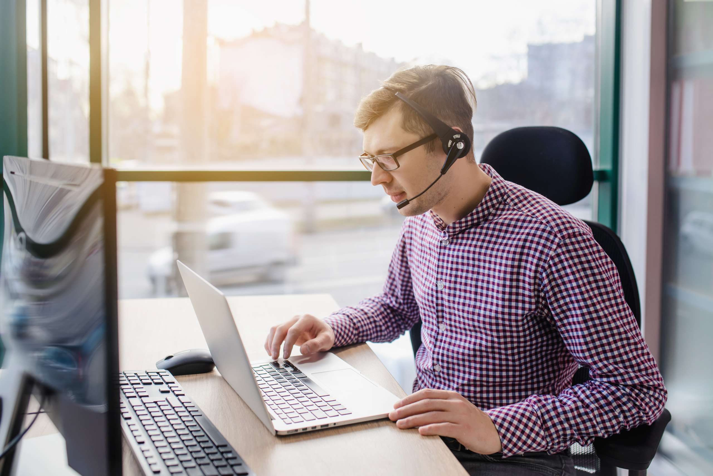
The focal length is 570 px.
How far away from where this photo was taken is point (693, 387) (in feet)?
6.18

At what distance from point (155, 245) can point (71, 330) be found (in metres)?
2.22

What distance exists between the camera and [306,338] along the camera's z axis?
1169 millimetres

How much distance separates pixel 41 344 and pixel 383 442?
45 cm

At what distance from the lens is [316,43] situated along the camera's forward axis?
2471 millimetres

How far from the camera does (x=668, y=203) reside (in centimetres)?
201

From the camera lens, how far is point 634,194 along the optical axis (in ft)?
6.99

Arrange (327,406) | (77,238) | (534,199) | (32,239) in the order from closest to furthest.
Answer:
(77,238)
(32,239)
(327,406)
(534,199)

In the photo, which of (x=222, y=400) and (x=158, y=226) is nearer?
(x=222, y=400)

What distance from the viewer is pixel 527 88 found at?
2.52m

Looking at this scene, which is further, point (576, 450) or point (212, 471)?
point (576, 450)

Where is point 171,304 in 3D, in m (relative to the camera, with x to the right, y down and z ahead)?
(-0.50, 0.18, 1.55)

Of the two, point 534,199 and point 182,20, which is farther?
point 182,20

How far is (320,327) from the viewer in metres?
1.18

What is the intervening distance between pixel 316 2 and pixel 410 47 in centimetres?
44

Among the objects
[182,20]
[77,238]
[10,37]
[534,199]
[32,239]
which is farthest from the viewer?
[182,20]

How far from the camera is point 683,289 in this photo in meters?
1.92

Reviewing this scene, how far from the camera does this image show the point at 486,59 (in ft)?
8.10

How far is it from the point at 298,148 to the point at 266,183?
37 cm

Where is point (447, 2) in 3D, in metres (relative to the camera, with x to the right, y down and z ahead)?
(0.39, -1.01, 2.44)

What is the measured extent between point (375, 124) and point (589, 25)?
1.74 metres

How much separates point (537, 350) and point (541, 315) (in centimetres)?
8

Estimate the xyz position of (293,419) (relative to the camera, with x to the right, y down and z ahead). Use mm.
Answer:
(-92, 264, 825)
